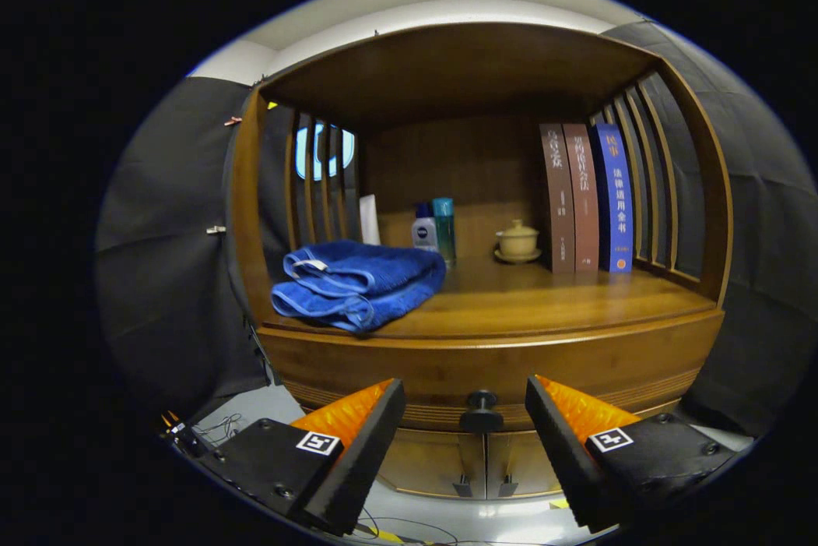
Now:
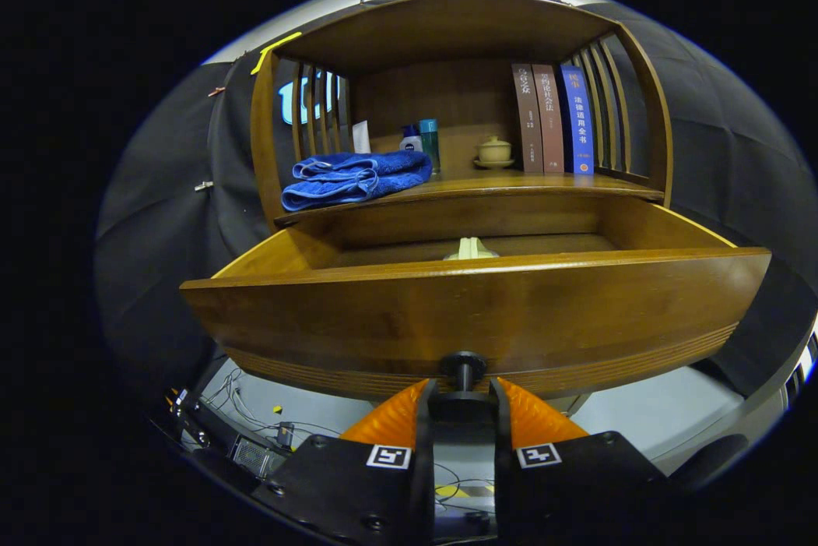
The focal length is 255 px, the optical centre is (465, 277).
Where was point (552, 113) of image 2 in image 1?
[588, 193]
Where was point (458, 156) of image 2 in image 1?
[477, 244]
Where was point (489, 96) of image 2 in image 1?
[514, 166]
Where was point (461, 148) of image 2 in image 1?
[481, 234]
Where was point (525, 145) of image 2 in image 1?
[555, 238]
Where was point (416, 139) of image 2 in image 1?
[430, 222]
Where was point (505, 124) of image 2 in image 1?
[531, 202]
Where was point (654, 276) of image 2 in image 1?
moved
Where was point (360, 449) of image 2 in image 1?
on the gripper
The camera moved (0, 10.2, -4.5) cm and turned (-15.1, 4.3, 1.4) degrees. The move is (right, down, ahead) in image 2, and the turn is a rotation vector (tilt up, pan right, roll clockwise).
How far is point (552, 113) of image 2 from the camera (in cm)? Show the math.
In image 1: (588, 193)
Lens distortion: too large to triangulate
Estimated depth ≈ 33.6 cm
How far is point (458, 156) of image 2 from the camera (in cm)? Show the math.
In image 1: (477, 244)
Lens distortion: too large to triangulate
Estimated depth ≈ 53.7 cm
